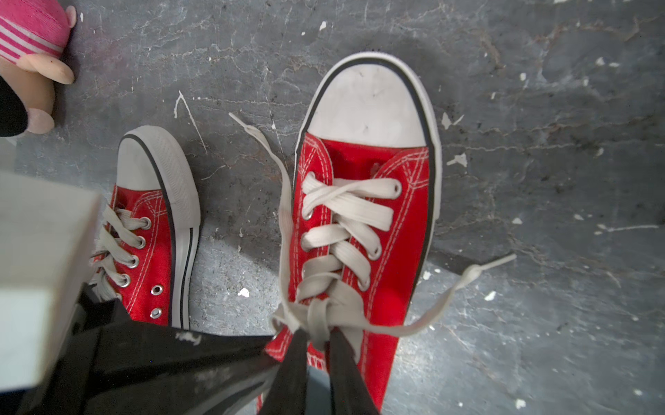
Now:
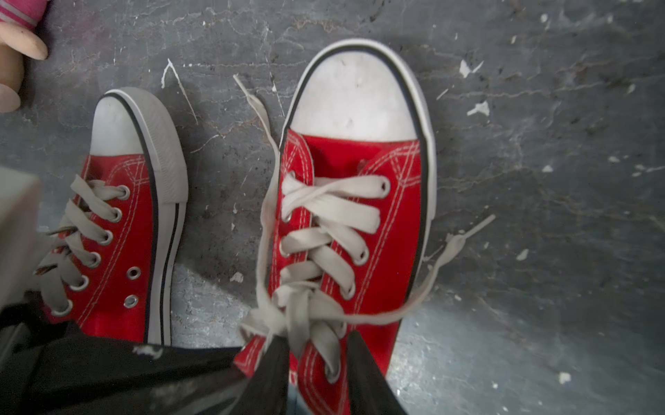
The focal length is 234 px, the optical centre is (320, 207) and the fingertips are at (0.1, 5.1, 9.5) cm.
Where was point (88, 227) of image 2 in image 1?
[118, 252]
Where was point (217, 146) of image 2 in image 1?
[224, 176]
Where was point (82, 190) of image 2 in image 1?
[112, 219]
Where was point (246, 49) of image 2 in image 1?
[248, 87]
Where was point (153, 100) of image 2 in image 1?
[167, 138]
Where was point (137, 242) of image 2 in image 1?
[158, 265]
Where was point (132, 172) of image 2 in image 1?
[152, 206]
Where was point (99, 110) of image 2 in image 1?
[122, 149]
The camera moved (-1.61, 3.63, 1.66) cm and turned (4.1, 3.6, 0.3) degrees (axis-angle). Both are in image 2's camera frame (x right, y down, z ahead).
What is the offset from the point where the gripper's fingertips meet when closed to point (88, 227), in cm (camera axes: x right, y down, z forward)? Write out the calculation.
Match in image 1: (118, 252)
Lens distortion: small
Corrected for the turn = (118, 252) rotated by (-4.1, -3.6, -0.3) degrees = (87, 274)
Disparity in y = 274 − 227 = 47 px
Pixels from centre = 274 − 207 = 67 px
Depth = (focal length × move down − pixels from centre × move ahead) / disparity = (234 × 3.63 − 67 × 1.66) / 47 = (849.42 − 111.22) / 47 = 738.2 / 47 = 15.7 cm
Right of the camera ≈ -15.7 cm
Down from the camera ≈ 1.2 cm
Offset = (right, down, depth) − fingertips = (-15.7, 1.2, 15.7) − (0.1, 5.1, 9.5) = (-15.8, -3.9, 6.2) cm
If I closed now, would that point be between the fingertips? no
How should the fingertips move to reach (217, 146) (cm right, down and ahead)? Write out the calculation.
Match in image 1: (224, 176)
Lens distortion: small
Corrected for the turn = (224, 176) rotated by (-4.1, -3.6, -0.3) degrees = (207, 193)
Disparity in y = 193 − 146 = 47 px
Pixels from centre = 193 − 207 = -14 px
Depth = (focal length × move down − pixels from centre × move ahead) / disparity = (234 × 3.63 − (-14) × 1.66) / 47 = (849.42 − (-23.24)) / 47 = 872.66 / 47 = 18.6 cm
Right of the camera ≈ -8.2 cm
Down from the camera ≈ -4.5 cm
Offset = (right, down, depth) − fingertips = (-8.2, -4.5, 18.6) − (0.1, 5.1, 9.5) = (-8.3, -9.6, 9.1) cm
If I closed now, would that point be between the fingertips? no
